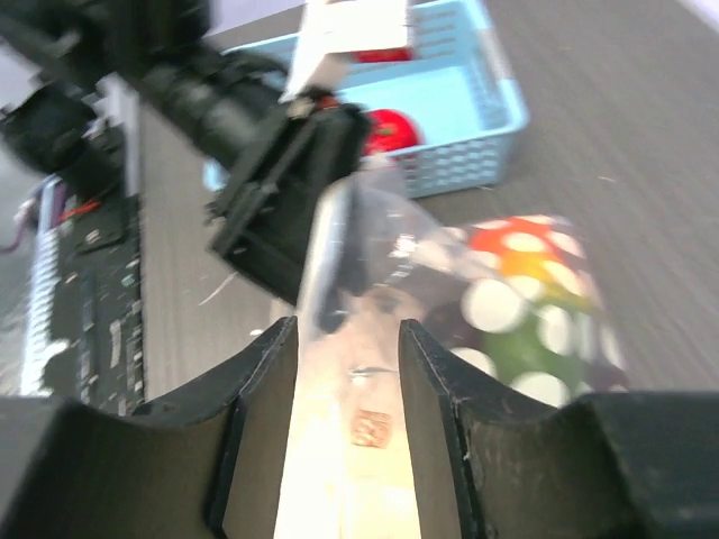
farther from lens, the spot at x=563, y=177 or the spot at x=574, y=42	The spot at x=574, y=42.
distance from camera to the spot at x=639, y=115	18.3 inches.
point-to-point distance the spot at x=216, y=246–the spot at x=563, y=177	14.3 inches.
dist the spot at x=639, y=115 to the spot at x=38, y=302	27.1 inches.
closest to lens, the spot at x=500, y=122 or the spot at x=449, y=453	The spot at x=449, y=453.
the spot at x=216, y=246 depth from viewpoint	9.5 inches.
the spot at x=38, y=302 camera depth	19.2 inches.
